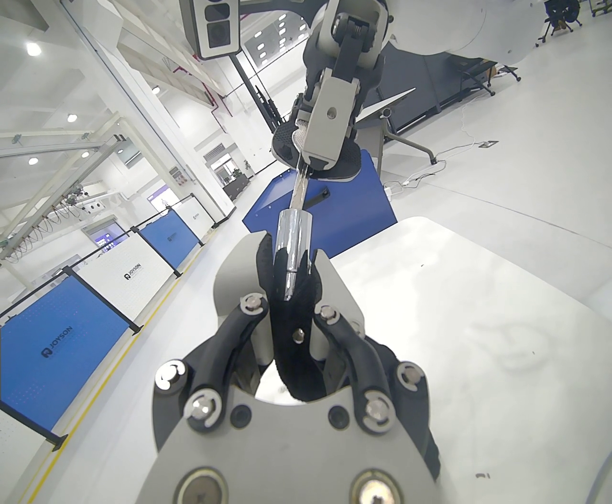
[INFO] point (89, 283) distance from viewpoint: 278.0 centimeters
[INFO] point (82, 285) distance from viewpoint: 269.1 centimeters
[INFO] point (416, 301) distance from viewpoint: 39.1 centimeters
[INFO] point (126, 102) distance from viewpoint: 425.7 centimeters
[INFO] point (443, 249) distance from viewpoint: 45.2 centimeters
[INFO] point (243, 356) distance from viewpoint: 7.9 centimeters
